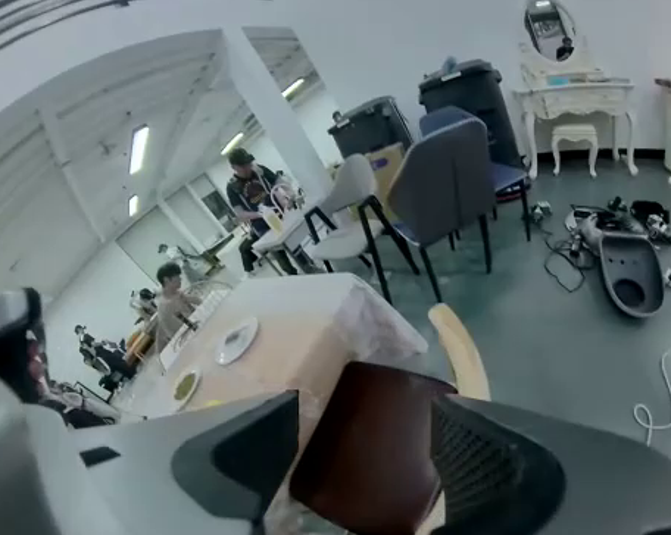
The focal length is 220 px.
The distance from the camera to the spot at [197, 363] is 59 centimeters.
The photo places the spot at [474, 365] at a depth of 20 centimeters.
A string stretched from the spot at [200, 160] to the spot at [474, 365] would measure 676 centimeters.
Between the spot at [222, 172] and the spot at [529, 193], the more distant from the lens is the spot at [222, 172].
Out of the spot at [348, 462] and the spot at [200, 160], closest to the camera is the spot at [348, 462].
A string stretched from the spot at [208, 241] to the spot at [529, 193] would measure 626 centimeters.
